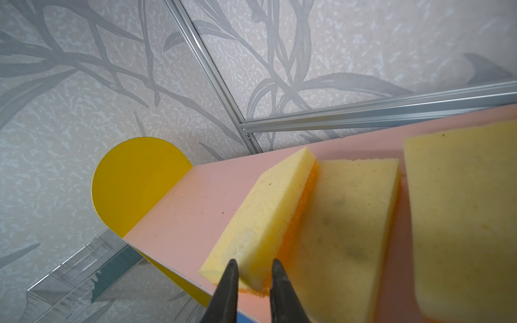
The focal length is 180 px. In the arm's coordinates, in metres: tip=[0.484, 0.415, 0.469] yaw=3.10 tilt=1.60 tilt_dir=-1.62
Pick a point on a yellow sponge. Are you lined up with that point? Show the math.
Yellow sponge: pixel (460, 163)
Going straight down, the gripper lands at: (258, 278)
Gap right in the image ≈ 0.130 m
Gap up in the image ≈ 0.033 m
Image right, in the arm's axes = (cos(yaw), sin(yaw)) = (cos(3.10), sin(3.10)) = (-0.999, 0.042)
Image up, in the arm's axes = (-sin(yaw), cos(yaw)) = (-0.042, -0.999)
Move = gap right × image right + gap up × image up = 0.130 × (-0.999, 0.042) + 0.033 × (-0.042, -0.999) = (-0.131, -0.028) m
Goal = tip + move = (0.484, 0.415) + (-0.131, -0.028) = (0.353, 0.387) m
Length of the move = √((-0.131)² + (-0.028)²) = 0.134 m
Lined up (within 0.02 m)? 0.134 ≥ 0.02, so no
